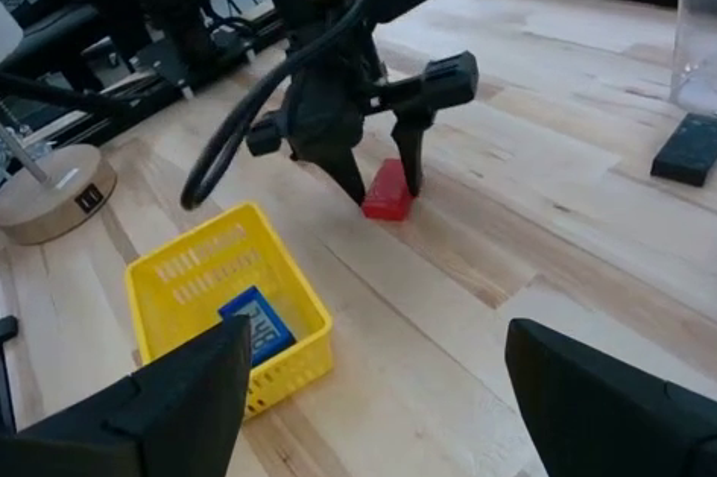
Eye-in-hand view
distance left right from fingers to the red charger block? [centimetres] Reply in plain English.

It comes to 3.2 centimeters to the right.

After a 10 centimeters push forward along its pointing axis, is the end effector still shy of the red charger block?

Yes

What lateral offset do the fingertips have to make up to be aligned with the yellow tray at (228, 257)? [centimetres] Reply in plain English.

Around 9.6 centimeters to the left.

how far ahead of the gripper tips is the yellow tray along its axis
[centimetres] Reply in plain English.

Looks like 27.7 centimeters.

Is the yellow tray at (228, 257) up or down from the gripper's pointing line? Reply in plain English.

Move the gripper down.

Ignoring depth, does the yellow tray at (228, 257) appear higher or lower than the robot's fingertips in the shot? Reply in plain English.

The yellow tray at (228, 257) is higher in the shot.

